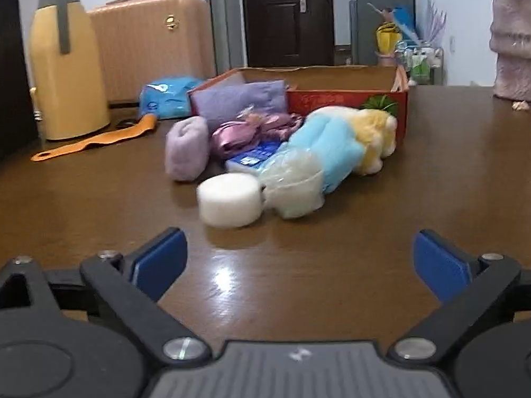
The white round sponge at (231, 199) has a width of 6.0 centimetres.
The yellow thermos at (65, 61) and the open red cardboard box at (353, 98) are 49.7 centimetres apart.
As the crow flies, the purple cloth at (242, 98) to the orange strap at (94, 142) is 27.4 centimetres.
